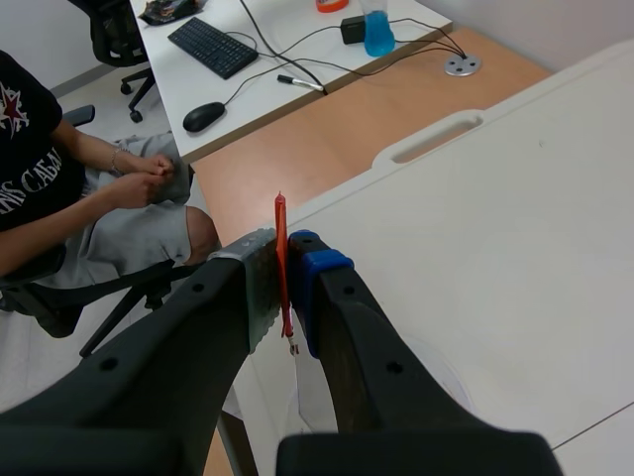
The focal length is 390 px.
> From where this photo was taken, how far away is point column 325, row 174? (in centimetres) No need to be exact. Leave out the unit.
72
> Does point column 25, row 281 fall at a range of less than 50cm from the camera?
no
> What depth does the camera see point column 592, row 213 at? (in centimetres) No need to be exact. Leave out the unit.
31
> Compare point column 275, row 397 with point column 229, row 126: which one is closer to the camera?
point column 275, row 397
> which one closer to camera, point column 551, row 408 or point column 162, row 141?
point column 551, row 408
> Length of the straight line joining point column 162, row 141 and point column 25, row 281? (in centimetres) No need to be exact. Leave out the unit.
51
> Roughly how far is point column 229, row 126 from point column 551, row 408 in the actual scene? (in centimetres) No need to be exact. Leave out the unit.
79
